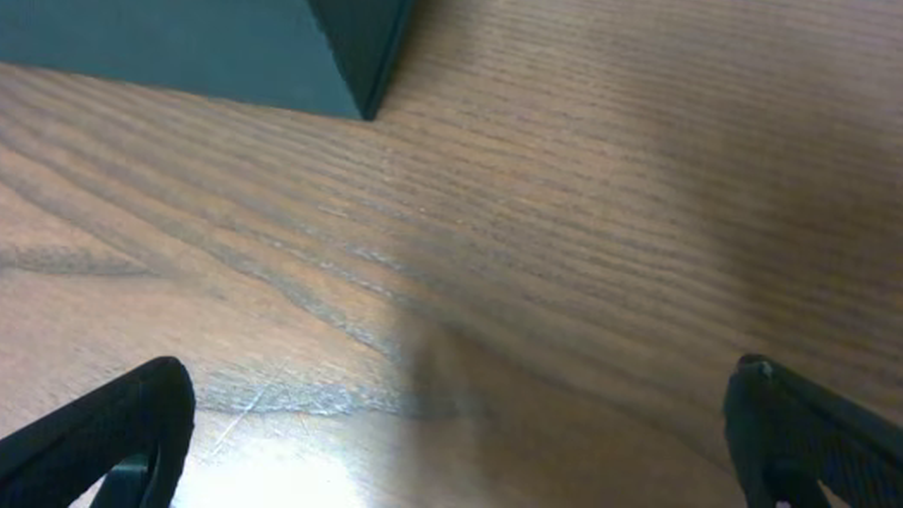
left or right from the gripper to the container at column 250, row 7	left
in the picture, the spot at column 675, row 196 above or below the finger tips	above
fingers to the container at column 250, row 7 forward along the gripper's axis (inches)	3.3
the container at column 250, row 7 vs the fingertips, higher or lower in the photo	higher
